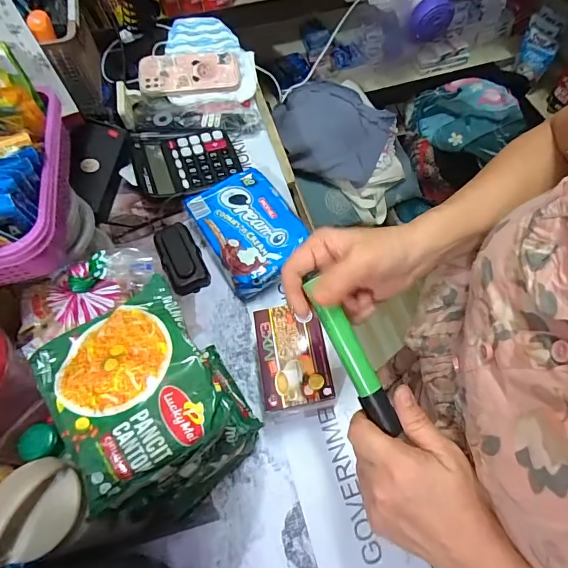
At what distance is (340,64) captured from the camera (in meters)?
1.148

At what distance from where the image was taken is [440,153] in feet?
3.064

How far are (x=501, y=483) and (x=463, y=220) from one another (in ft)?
0.644

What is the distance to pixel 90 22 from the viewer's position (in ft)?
2.601

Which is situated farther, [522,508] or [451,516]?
[451,516]

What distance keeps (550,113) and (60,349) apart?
50.29 inches

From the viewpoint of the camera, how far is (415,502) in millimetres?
264

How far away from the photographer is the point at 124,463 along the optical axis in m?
0.319

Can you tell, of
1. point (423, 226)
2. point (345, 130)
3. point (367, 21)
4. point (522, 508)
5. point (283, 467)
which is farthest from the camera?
point (367, 21)

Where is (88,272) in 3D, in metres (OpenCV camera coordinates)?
(-0.197, -0.014, 0.443)

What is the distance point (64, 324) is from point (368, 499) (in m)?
0.328

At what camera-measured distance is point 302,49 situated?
1160 millimetres

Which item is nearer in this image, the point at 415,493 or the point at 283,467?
the point at 415,493

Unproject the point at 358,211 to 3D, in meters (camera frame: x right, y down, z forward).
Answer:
(0.190, -0.186, 1.004)

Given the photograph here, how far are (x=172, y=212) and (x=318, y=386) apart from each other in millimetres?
364

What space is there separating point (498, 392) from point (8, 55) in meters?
0.510

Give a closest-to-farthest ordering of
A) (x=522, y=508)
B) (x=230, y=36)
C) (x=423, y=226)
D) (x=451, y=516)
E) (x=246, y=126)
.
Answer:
(x=522, y=508), (x=451, y=516), (x=423, y=226), (x=246, y=126), (x=230, y=36)

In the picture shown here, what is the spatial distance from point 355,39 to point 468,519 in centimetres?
123.5

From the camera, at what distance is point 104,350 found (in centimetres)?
35.3

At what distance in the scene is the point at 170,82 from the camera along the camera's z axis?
0.700 metres

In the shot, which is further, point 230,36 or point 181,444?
point 230,36

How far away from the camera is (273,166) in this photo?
0.670 meters

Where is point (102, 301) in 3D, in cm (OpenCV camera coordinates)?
(-18.0, 1.6, 43.8)
